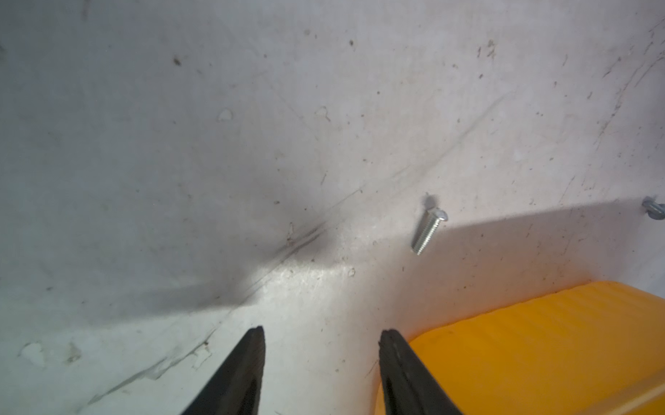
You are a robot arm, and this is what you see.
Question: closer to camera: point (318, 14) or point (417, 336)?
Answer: point (318, 14)

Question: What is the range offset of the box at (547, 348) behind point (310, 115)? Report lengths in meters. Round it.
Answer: 0.05 meters

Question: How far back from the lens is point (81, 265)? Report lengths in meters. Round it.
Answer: 0.08 meters

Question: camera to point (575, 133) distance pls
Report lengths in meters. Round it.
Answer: 0.14 meters

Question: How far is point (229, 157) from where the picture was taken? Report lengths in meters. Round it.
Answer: 0.08 meters

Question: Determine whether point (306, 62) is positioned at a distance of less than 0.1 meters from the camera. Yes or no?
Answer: yes

